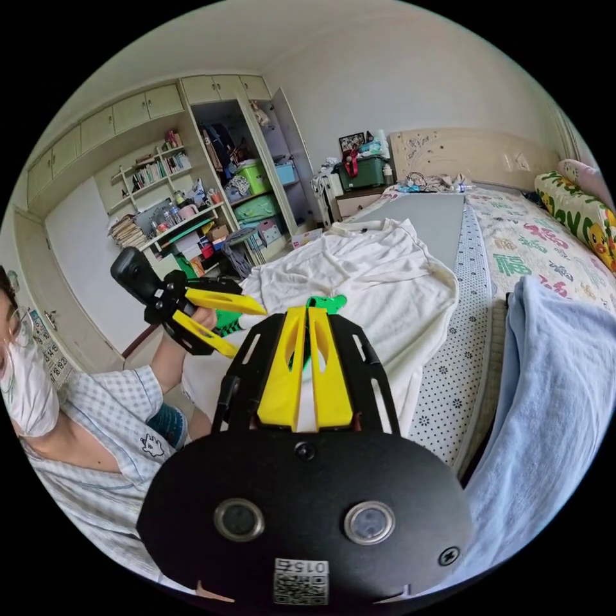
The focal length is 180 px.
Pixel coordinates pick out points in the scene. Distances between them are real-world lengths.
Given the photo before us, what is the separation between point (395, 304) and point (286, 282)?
292 mm

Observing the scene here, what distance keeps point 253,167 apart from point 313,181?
3.209 ft

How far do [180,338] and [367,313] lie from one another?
286 mm

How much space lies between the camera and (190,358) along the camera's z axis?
38.9 centimetres

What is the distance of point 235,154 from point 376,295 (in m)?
3.17

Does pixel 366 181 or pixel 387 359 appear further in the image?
pixel 366 181

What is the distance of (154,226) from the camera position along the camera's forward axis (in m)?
1.67

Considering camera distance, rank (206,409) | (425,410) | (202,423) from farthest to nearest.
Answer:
(202,423) > (206,409) > (425,410)

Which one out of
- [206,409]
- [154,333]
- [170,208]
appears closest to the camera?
[206,409]

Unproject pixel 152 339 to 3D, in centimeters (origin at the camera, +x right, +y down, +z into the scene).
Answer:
(-224.0, 41.3, 203.1)

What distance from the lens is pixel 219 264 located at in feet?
8.68

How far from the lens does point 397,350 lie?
0.23 metres

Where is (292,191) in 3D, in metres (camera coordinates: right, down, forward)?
(-0.273, -2.173, 2.895)

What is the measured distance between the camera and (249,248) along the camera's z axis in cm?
246.2

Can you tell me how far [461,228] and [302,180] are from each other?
3083 mm

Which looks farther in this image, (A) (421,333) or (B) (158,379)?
(B) (158,379)

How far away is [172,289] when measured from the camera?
0.646 feet

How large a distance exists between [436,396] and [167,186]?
3.40 m

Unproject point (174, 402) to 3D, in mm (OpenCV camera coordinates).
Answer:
(-1039, 722, 1086)

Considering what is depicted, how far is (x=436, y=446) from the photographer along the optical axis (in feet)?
0.44

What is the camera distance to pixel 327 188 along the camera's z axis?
206.6 cm

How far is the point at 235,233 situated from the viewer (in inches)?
72.73

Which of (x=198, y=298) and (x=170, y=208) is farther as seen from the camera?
(x=170, y=208)
